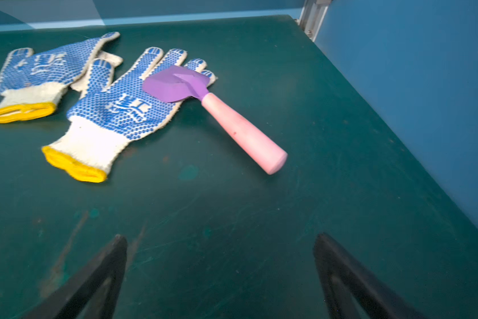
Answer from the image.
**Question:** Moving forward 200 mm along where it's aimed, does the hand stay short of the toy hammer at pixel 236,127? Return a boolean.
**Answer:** False

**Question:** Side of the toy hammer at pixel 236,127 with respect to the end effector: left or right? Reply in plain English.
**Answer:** In this image, the toy hammer at pixel 236,127 sits on the gripper's right.

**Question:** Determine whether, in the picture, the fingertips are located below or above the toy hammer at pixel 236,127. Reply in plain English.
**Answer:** The fingertips appear below the toy hammer at pixel 236,127 in the picture.

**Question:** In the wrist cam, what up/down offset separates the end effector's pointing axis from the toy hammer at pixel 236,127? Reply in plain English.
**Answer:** Viewed through the wrist-mounted camera, the toy hammer at pixel 236,127 is displaced vertically from the gripper's boresight by 14 mm up.

